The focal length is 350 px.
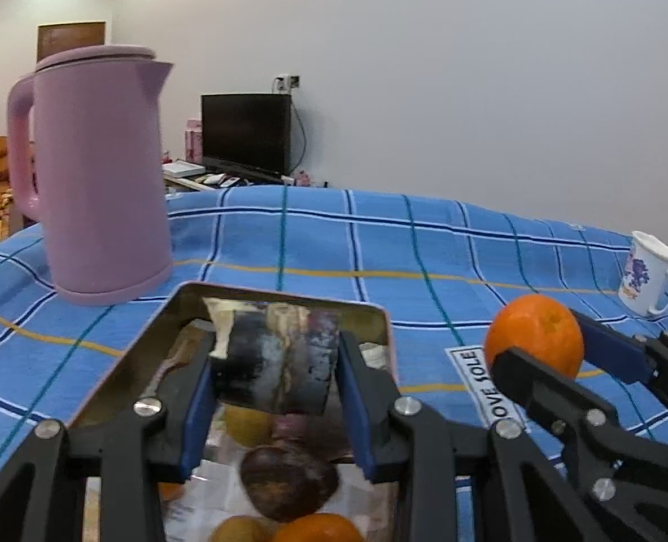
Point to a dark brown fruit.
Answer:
[288, 485]

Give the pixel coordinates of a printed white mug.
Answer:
[649, 280]

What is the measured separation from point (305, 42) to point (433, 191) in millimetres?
1050

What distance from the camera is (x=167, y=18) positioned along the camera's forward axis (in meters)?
2.112

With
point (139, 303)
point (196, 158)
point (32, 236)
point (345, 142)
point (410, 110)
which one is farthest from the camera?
point (196, 158)

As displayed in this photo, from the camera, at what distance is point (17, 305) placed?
0.218m

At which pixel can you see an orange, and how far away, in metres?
[533,334], 0.116 metres

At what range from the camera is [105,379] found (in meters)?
0.139

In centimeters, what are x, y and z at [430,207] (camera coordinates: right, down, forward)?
(12.8, -8.1, 43.6)

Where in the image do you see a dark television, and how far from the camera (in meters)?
[245, 133], 1.834 meters

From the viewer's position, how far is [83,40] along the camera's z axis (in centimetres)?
255.6

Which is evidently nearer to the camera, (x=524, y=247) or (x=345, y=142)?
(x=524, y=247)

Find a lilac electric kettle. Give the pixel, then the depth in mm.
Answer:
(99,179), 225 mm

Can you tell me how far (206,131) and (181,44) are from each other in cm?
95.9

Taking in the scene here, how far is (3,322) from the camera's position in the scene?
0.193 m

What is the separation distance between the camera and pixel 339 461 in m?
0.171

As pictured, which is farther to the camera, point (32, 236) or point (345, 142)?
point (345, 142)

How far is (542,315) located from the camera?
120 millimetres

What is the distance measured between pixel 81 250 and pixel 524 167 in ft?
4.754

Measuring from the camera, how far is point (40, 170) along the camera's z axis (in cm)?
20.7

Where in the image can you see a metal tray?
(153, 337)

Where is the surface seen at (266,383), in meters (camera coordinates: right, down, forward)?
(-0.019, 0.033, 0.096)

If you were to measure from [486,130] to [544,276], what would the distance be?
1.078 meters
